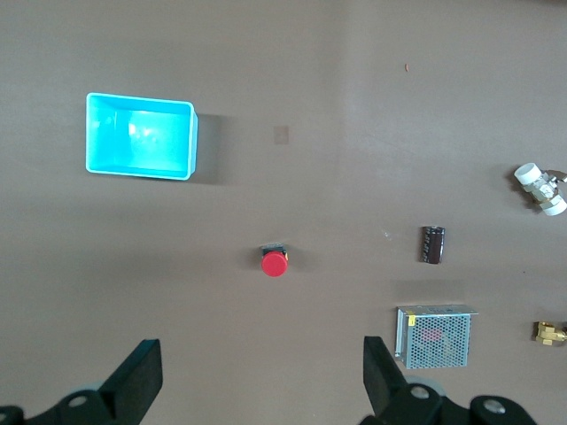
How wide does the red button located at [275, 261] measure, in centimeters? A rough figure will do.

4 centimeters

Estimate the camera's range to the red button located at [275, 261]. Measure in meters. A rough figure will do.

0.51 meters

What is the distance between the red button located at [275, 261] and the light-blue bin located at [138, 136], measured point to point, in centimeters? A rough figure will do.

29 centimeters

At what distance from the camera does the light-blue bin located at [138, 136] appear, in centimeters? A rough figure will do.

54 centimeters

